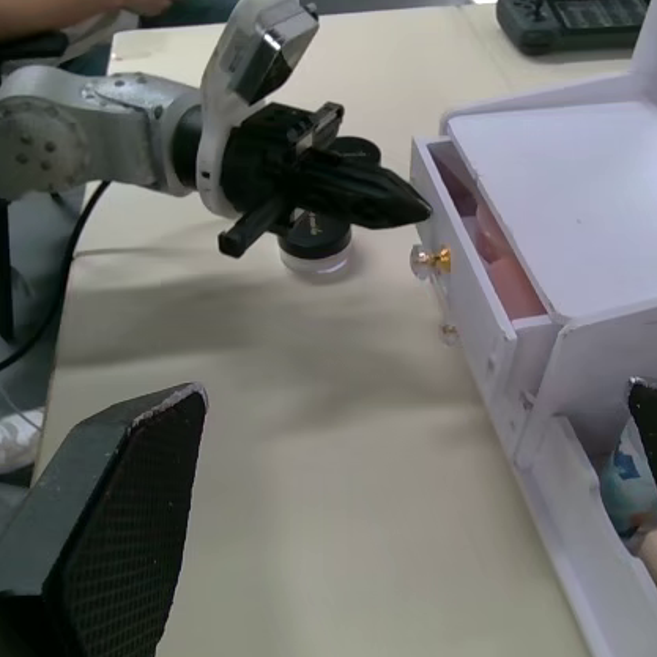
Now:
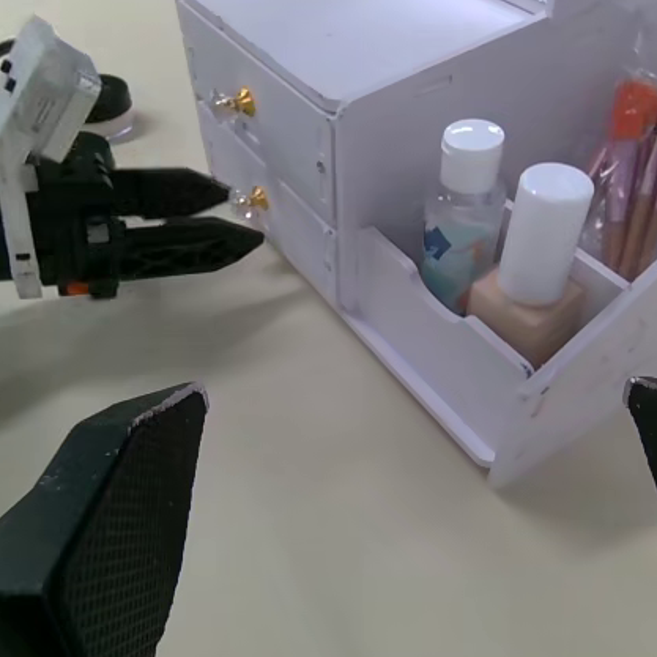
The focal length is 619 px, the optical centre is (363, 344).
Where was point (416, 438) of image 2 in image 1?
[550, 627]
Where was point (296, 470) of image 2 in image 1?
[429, 618]
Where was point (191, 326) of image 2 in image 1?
[373, 433]
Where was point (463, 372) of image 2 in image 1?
[615, 600]
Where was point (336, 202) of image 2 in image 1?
[538, 392]
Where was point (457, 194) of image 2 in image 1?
out of view
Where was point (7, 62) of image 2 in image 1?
moved
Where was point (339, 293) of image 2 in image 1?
[517, 454]
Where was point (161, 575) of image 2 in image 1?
on the gripper
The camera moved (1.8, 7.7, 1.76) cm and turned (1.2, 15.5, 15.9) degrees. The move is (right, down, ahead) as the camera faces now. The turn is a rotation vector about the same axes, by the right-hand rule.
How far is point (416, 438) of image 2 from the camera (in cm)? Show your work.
Same point in image 1: (550, 627)
Lens distortion: small
With the camera's turn undone = (550, 627) rotated by (-1.2, -15.5, -15.9) degrees = (448, 589)
Parallax in y = 589 - 438 = 151 px
Pixels from centre = 589 - 344 = 245 px
Depth = (focal length * move down - pixels from centre * move ahead) / parallax = (619 * 7.7 - 245 * 1.76) / 151 = (4766.3 - 431.2) / 151 = 4335.1 / 151 = 28.7 cm
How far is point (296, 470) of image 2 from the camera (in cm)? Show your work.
Same point in image 1: (429, 618)
Lens distortion: small
With the camera's turn undone = (429, 618) rotated by (-1.2, -15.5, -15.9) degrees = (337, 626)
Parallax in y = 626 - 470 = 156 px
Pixels from centre = 626 - 344 = 282 px
Depth = (focal length * move down - pixels from centre * move ahead) / parallax = (619 * 7.7 - 282 * 1.76) / 156 = (4766.3 - 496.32) / 156 = 4269.98 / 156 = 27.4 cm
